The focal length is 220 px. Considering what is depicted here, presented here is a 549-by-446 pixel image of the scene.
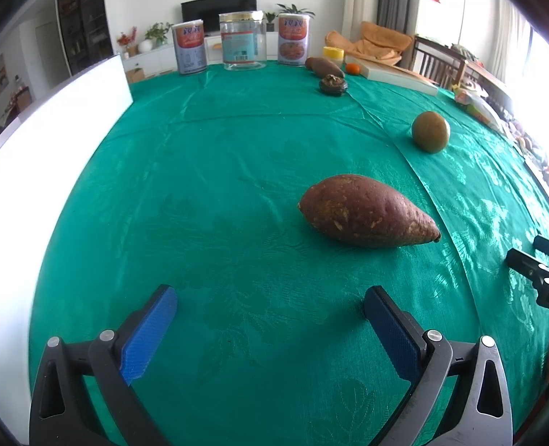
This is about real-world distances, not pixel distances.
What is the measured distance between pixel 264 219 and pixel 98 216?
13.8 cm

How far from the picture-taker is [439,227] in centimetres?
14.1

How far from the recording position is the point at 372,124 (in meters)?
0.228

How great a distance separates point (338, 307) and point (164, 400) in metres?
0.104

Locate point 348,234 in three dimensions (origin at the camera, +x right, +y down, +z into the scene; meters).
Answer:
(0.039, 0.006, 0.114)

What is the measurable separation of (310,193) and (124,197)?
5.84 inches

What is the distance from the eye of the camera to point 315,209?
11.6cm

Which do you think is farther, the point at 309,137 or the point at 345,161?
the point at 309,137

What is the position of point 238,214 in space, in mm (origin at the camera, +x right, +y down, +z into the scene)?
(-23, -6, 145)

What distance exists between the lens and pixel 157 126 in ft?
0.731

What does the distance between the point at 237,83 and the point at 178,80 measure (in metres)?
0.147

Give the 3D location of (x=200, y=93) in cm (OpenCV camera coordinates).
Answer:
(-11.0, -19.3, 28.0)

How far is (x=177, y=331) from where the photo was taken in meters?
0.098

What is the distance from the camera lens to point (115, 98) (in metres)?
0.233

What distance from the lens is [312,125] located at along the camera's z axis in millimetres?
217

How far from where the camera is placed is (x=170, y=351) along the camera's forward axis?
9.2cm

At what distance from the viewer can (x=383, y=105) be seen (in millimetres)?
272

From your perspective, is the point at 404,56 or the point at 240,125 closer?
the point at 240,125

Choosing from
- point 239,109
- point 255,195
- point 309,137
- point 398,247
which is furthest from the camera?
point 239,109

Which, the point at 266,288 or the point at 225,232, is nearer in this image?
the point at 266,288

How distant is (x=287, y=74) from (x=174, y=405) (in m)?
0.445

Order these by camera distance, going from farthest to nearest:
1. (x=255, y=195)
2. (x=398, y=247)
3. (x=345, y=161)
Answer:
(x=345, y=161)
(x=255, y=195)
(x=398, y=247)

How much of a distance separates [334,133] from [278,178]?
0.091 metres
